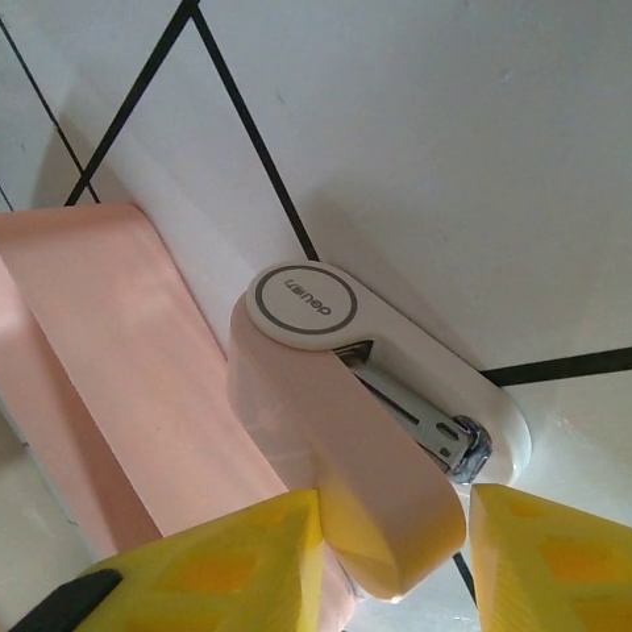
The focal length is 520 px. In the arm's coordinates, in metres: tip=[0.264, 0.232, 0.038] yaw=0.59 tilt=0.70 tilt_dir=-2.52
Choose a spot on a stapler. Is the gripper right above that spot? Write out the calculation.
Stapler: at (319, 435)
Where the gripper would land: (396, 513)
Offset right in the picture ≈ -0.012 m
Offset up in the picture ≈ 0.016 m
Picture right, in the arm's axes = (cos(yaw), sin(yaw)) = (cos(0.59), sin(0.59)) = (0.831, 0.556)
Picture up, in the arm's axes = (-sin(yaw), cos(yaw)) = (-0.556, 0.831)
Move = offset right * picture right + offset up * picture up = -0.012 * (0.831, 0.556) + 0.016 * (-0.556, 0.831) = (-0.019, 0.007) m
Target = tip + move = (0.264, 0.232) + (-0.019, 0.007) = (0.245, 0.239) m
Length of the move = sqrt((-0.019)^2 + 0.007^2) = 0.02025 m
Lined up (within 0.02 m)? 0.02025 >= 0.02, so no
